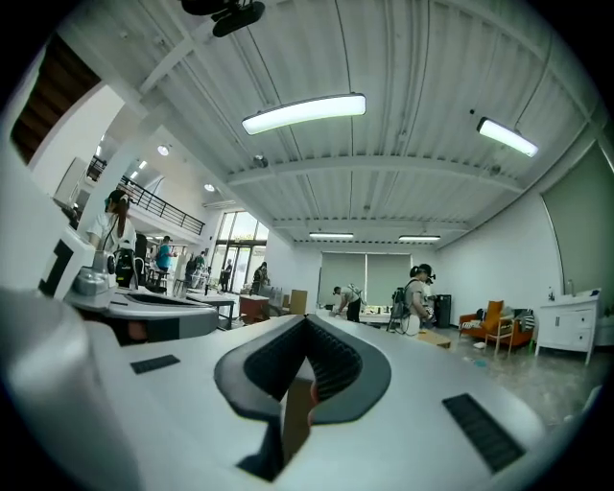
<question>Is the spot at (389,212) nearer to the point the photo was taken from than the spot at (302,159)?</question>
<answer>nope</answer>
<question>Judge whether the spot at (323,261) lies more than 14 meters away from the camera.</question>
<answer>nope</answer>
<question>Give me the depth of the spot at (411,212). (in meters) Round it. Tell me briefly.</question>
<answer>From where the picture was taken, the spot at (411,212) is about 2.9 meters away.</answer>
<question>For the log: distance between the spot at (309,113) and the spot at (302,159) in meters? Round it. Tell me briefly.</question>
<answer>A string stretched from the spot at (309,113) to the spot at (302,159) would measure 0.9 meters.</answer>
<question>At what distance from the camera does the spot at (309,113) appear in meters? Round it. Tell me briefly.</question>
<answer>Along the camera's viewing axis, the spot at (309,113) is 1.0 meters out.</answer>
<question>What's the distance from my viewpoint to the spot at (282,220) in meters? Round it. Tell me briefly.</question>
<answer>The spot at (282,220) appears at a camera distance of 4.1 meters.</answer>
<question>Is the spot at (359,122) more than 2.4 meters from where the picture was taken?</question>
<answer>nope</answer>
